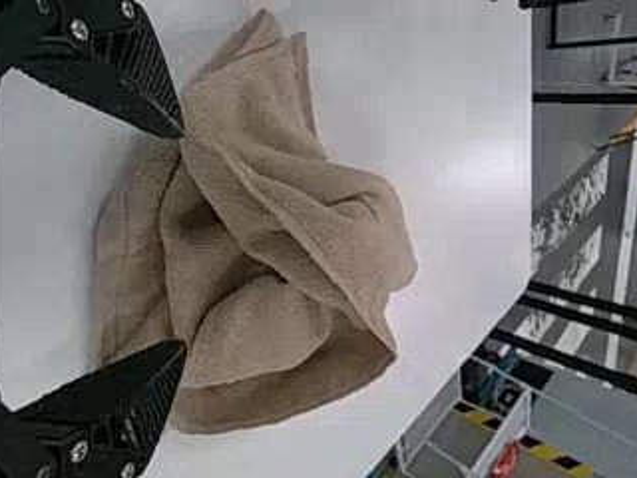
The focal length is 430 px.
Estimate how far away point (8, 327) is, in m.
0.244
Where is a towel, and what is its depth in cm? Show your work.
Position in the image: (253, 261)
Opposite edges: (150, 153), (387, 363)
Apparent span = √((387 − 150)² + (363 − 153)²) = 317 px
True span ≈ 23.1 cm
Distance = focal length × true span ÷ apparent span = 430 × 23.1 ÷ 317 = 31.3 cm
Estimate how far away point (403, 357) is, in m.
0.553
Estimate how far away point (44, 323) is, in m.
0.257
